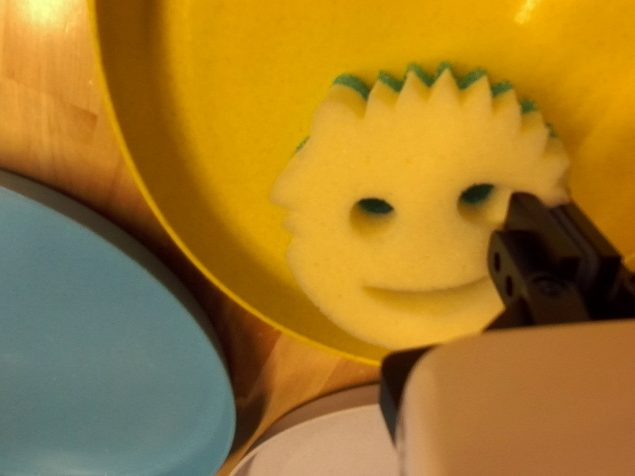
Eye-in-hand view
In this photo, of the yellow sponge seen at (405,247) and point (95,142), the one closer to the camera is the yellow sponge seen at (405,247).
From point (317,125) to the yellow sponge seen at (405,247) it is 5.0 centimetres.
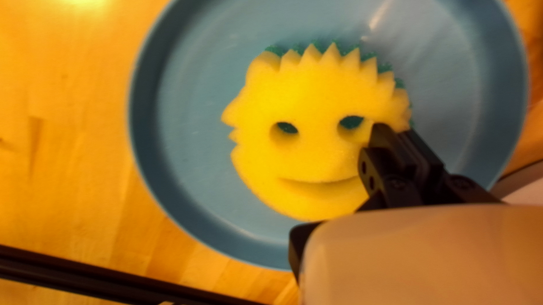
In this photo, of the yellow sponge seen at (308,141) and the blue plate seen at (198,225), the one closer to the camera is the yellow sponge.
From the blue plate seen at (198,225) to the yellow sponge seen at (308,141) it is 13.4 centimetres.
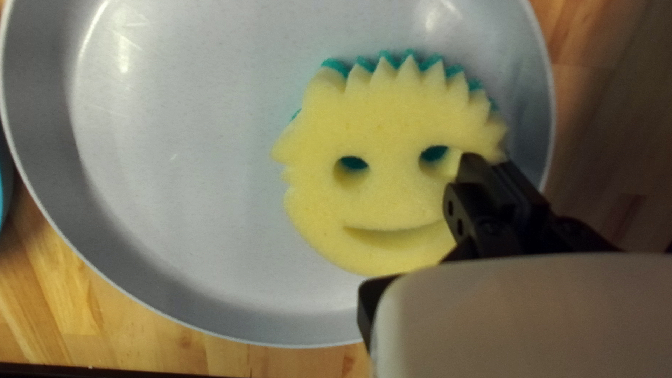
In this photo, of the sponge seen at (382,200) and the grey plate seen at (174,182), the one closer to the camera is the sponge.
From the sponge seen at (382,200) to point (155,144) it is 12.1 centimetres.
